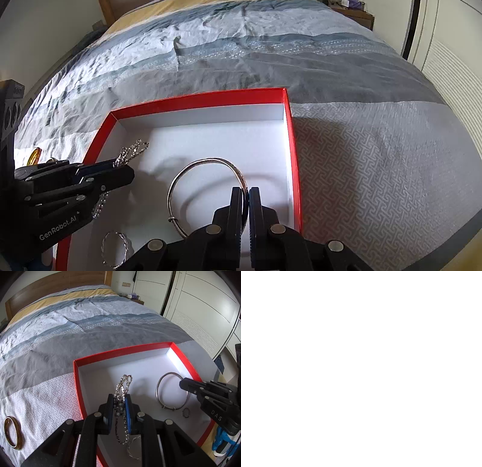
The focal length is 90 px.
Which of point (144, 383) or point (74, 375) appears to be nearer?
point (74, 375)

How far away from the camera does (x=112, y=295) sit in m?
0.761

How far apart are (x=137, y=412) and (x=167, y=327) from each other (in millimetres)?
394

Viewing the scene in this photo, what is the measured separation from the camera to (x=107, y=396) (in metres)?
0.131

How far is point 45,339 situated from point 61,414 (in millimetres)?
246

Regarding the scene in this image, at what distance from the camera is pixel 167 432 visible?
51mm

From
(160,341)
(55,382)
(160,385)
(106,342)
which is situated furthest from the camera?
(160,341)

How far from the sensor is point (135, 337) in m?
0.230

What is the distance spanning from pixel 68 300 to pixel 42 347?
30.17 inches

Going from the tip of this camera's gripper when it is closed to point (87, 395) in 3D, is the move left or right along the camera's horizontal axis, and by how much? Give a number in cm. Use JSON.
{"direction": "left", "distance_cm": 4.5}

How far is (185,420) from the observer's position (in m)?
0.120

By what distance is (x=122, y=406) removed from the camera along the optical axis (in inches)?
4.36

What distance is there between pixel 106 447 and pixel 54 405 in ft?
0.321

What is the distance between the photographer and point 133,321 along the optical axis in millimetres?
314

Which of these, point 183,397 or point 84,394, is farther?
point 183,397

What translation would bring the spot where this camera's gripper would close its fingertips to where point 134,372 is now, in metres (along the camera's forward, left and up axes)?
(0.031, -0.027, 0.035)

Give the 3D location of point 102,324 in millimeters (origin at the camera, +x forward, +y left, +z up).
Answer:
(271, 54, 158)

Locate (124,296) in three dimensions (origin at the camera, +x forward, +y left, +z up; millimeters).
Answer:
(1234, -95, 1352)

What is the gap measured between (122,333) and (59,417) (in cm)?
23.9

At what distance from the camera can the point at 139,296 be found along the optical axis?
1227mm

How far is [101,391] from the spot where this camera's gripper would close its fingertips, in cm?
2.7

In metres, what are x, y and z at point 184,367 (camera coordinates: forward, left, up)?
(0.164, -0.141, 0.010)

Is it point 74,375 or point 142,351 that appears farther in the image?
point 142,351

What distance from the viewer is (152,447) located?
40 millimetres

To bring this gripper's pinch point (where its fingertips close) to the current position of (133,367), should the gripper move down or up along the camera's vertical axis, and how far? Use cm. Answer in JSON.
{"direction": "up", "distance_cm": 4.3}

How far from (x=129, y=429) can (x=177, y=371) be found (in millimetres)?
175

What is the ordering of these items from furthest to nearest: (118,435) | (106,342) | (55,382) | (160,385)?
(106,342) > (160,385) > (55,382) > (118,435)
